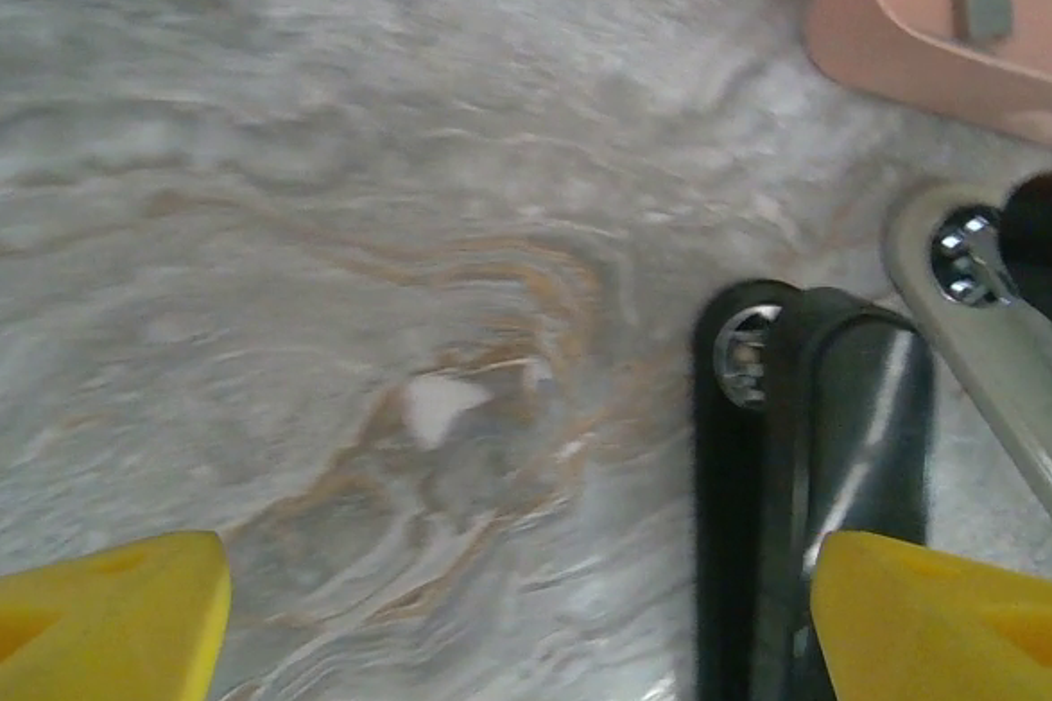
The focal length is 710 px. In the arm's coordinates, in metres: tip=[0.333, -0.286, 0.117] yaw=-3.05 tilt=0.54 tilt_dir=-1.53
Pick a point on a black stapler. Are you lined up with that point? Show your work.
Black stapler: at (807, 486)
Where the gripper would land: (510, 472)
Error right in the picture: about 0.056 m
Error up in the picture: about 0.004 m
Picture right, in the arm's axes = (cos(yaw), sin(yaw)) = (cos(-3.05), sin(-3.05)) = (-0.996, -0.091)
Picture up, in the arm's axes = (-sin(yaw), cos(yaw)) = (0.091, -0.996)
Move = error right * picture right + error up * picture up = 0.056 * (-0.996, -0.091) + 0.004 * (0.091, -0.996) = (-0.055, -0.009) m
Goal = tip + move = (0.333, -0.286) + (-0.055, -0.009) = (0.278, -0.295) m
Distance to move = sqrt((-0.055)^2 + (-0.009)^2) = 0.056 m
Lined up (within 0.02 m)? 0.056 >= 0.02, so no
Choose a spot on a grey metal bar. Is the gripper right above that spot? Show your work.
Grey metal bar: at (986, 343)
Where the gripper would land: (510, 472)
Error right in the picture: about 0.133 m
Error up in the picture: about 0.033 m
Picture right, in the arm's axes = (cos(yaw), sin(yaw)) = (cos(-3.05), sin(-3.05)) = (-0.996, -0.091)
Picture up, in the arm's axes = (-sin(yaw), cos(yaw)) = (0.091, -0.996)
Move = error right * picture right + error up * picture up = 0.133 * (-0.996, -0.091) + 0.033 * (0.091, -0.996) = (-0.129, -0.045) m
Goal = tip + move = (0.333, -0.286) + (-0.129, -0.045) = (0.204, -0.331) m
Distance to move = sqrt((-0.129)^2 + (-0.045)^2) = 0.137 m
Lined up (within 0.02 m)? 0.137 >= 0.02, so no
